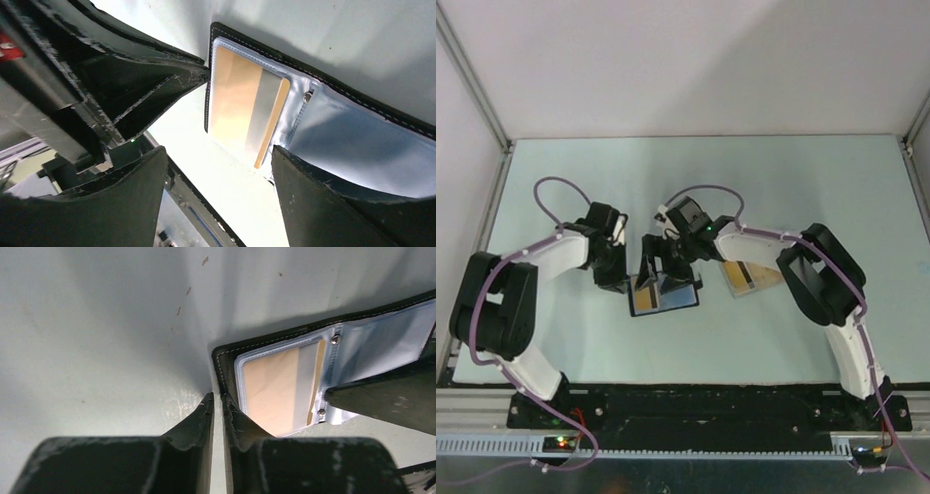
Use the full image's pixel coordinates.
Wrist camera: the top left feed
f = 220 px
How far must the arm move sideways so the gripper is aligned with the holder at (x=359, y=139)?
right: 6.6 cm
